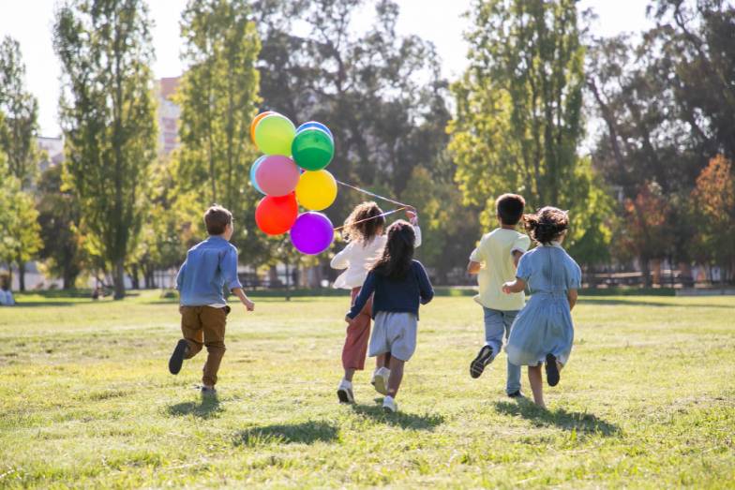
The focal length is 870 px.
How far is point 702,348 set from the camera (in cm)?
1180

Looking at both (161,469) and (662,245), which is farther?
(662,245)

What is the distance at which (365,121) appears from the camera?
174 ft

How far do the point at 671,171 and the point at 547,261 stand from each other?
47683 millimetres

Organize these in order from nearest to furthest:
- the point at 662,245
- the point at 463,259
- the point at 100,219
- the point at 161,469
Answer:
the point at 161,469
the point at 100,219
the point at 662,245
the point at 463,259

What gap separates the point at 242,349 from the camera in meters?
12.7

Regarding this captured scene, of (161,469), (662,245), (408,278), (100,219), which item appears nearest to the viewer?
(161,469)

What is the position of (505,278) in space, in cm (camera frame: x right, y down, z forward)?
(122, 30, 770)

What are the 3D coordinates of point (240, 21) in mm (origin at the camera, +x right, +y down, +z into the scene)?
(-5976, -10541, 40875)

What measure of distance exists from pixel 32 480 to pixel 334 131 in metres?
48.5

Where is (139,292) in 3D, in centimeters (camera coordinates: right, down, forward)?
(-1513, 317, 5759)

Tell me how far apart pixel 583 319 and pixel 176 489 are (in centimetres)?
1705

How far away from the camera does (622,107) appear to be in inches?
1999

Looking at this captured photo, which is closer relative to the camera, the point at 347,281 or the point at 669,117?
the point at 347,281

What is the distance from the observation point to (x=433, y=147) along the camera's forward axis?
5541cm

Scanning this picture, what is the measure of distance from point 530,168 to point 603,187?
11902mm

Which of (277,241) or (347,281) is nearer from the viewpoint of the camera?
(347,281)

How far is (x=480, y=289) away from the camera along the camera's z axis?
305 inches

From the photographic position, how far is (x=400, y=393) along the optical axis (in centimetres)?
778

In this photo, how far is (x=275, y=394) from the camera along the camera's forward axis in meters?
7.62

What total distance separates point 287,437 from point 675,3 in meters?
47.0

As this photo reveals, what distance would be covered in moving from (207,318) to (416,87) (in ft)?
157

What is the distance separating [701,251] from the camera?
154 feet
